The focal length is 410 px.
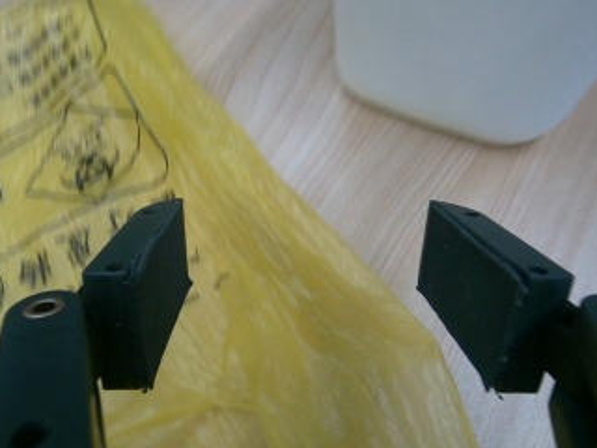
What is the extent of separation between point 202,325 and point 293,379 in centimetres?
4.0

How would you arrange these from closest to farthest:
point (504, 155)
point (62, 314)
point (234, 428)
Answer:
point (62, 314)
point (234, 428)
point (504, 155)

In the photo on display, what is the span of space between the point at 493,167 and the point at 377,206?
0.186 ft

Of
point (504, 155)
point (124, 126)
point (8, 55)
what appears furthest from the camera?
point (8, 55)

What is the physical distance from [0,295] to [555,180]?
0.244 metres

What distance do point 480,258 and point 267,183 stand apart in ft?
0.384

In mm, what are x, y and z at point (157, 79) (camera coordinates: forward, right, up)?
(230, -82, 84)

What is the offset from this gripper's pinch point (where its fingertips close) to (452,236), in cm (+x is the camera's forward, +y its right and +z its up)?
(-1.7, 3.4, 0.5)

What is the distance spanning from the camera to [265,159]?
0.642 ft

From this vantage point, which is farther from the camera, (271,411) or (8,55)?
(8,55)

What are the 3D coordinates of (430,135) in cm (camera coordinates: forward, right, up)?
(19.9, 6.3, 4.3)

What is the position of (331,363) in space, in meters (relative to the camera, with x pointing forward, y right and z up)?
(0.146, 0.011, -0.050)

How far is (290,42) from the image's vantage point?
0.796ft

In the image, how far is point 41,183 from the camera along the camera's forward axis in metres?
0.193

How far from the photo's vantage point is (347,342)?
149mm

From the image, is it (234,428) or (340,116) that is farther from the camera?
(340,116)

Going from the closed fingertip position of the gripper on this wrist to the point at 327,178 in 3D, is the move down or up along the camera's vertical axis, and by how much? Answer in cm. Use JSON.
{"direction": "up", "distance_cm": 2.9}

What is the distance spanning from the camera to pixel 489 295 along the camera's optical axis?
0.083 meters

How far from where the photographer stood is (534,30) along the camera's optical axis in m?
0.240

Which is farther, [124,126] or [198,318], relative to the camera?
[124,126]

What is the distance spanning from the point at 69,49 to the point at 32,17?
56 mm

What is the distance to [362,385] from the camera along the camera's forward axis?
5.58 inches

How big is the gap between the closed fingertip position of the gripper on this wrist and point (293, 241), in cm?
5.7

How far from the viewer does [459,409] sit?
13.7cm

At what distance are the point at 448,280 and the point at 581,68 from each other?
192 mm

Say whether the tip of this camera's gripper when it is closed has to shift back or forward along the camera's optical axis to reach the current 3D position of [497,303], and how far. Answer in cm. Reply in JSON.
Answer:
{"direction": "back", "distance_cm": 3.3}

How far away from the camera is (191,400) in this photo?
0.461 feet
